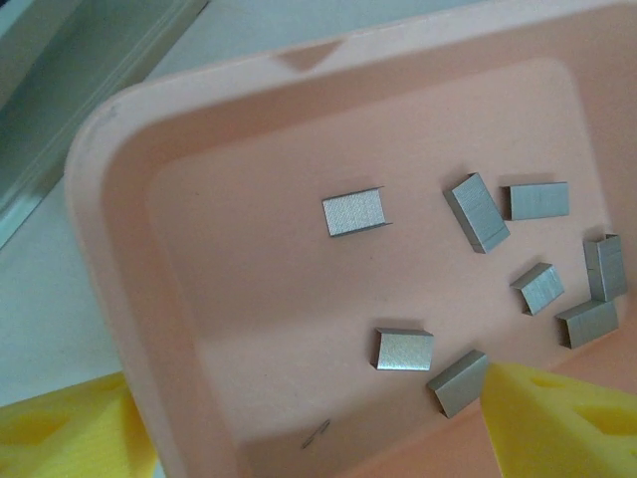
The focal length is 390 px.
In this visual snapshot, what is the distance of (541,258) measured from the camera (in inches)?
6.03

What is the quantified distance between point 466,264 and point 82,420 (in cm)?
12.4

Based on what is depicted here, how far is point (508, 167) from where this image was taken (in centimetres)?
14.7

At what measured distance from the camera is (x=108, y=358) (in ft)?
0.37

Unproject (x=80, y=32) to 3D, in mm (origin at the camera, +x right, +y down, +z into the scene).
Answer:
(-65, -56, 106)

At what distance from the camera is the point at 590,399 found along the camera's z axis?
0.07m

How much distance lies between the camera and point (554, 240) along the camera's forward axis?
0.507 feet

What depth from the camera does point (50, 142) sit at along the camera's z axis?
105mm

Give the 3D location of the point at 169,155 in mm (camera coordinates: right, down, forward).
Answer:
(-40, -22, 105)

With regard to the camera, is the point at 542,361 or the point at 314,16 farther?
the point at 542,361

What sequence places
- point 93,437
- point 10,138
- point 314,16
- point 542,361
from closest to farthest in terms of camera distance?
point 93,437
point 10,138
point 314,16
point 542,361

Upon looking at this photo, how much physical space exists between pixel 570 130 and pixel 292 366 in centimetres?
14.1

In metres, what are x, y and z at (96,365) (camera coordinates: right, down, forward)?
(-0.064, 0.037, 0.111)

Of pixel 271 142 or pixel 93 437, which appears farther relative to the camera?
pixel 271 142

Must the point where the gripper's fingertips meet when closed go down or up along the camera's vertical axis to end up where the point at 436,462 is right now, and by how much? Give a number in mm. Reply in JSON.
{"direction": "down", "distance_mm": 45}

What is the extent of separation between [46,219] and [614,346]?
208 millimetres

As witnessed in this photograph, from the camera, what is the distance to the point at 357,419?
0.438 ft

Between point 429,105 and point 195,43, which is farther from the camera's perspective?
point 429,105

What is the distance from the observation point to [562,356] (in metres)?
0.16

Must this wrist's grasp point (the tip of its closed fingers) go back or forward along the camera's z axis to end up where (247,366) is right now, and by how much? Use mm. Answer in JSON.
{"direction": "forward", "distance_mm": 29}

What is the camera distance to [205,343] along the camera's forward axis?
0.387ft

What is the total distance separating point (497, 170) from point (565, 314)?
65 millimetres

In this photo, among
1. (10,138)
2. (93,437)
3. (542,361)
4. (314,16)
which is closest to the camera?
(93,437)

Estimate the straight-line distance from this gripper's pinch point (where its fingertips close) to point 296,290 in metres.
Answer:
0.04

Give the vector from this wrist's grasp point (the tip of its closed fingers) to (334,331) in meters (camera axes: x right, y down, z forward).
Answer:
(0.004, -0.004, 0.037)

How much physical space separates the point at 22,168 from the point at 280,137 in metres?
0.07

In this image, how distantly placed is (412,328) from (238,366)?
0.200ft
